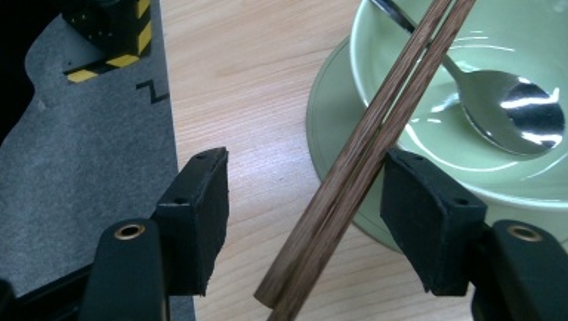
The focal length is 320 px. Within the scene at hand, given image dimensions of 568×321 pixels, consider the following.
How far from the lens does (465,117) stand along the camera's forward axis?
0.164 meters

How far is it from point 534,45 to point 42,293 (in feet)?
0.700

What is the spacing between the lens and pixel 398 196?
0.091 meters

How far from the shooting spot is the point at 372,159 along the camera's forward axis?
9.7 centimetres

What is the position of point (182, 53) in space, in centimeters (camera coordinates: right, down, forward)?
(-7.6, -8.0, 23.6)

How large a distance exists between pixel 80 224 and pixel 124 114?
0.366 meters

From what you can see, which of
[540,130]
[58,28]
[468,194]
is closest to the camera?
[468,194]

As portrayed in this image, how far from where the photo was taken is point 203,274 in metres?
0.076

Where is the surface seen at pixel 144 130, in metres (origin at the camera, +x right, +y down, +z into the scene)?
(-0.445, -0.094, 1.006)

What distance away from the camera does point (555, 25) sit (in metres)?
0.149

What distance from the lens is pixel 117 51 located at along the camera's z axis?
3.680 feet

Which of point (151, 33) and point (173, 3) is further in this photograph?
point (151, 33)

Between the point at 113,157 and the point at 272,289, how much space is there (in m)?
1.054

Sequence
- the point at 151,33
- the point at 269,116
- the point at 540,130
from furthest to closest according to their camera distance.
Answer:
the point at 151,33, the point at 269,116, the point at 540,130

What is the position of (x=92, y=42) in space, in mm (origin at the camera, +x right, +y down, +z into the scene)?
(-709, -438, 1154)

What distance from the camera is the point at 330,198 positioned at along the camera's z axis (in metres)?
0.094

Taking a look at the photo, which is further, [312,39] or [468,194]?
[312,39]

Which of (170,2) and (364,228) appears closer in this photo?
(364,228)

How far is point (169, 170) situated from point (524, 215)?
91.0cm

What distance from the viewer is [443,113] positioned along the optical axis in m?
0.168

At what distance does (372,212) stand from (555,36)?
11.9cm

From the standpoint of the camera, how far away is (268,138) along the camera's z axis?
19.9 cm

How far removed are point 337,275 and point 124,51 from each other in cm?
120.7
